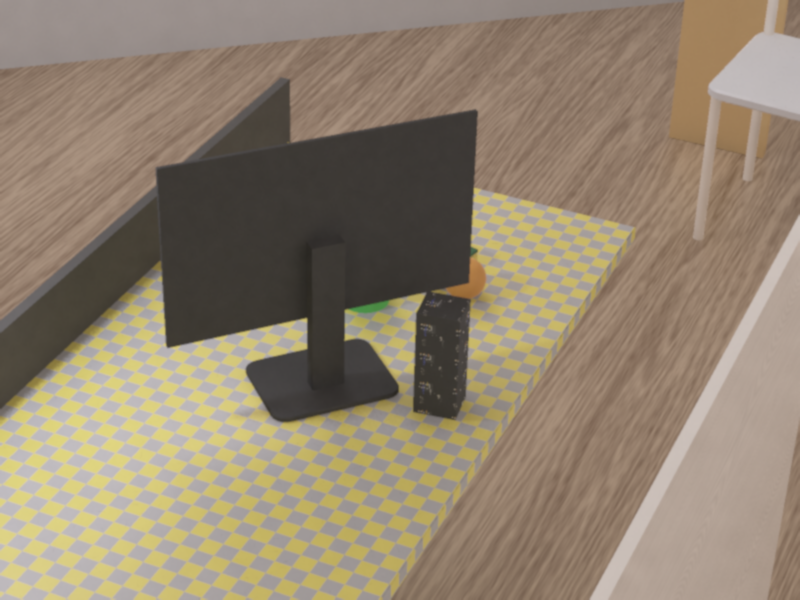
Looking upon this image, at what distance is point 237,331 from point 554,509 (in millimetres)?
1389

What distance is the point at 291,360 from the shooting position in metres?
3.05

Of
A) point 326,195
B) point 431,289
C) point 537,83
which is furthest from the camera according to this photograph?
point 537,83

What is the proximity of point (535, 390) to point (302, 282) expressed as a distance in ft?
5.39

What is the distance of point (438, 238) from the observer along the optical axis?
294.9 cm

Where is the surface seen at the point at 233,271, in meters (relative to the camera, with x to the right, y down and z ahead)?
(-0.255, -0.044, 2.824)

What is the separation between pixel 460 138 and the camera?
2.86 metres

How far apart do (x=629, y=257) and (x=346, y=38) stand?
1.53 metres

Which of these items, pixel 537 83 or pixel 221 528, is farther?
pixel 537 83

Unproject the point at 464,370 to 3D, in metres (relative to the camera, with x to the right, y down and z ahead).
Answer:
(0.103, 0.112, 2.935)

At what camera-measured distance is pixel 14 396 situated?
9.722 ft

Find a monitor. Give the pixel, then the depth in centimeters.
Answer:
(316, 248), 283.0 centimeters

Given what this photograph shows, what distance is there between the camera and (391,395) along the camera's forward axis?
2.98m

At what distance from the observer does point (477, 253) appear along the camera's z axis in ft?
10.86

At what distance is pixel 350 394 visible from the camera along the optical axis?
2.97 metres

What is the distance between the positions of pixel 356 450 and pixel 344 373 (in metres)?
0.17

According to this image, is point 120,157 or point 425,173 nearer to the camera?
point 425,173

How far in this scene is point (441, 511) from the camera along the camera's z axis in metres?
2.75
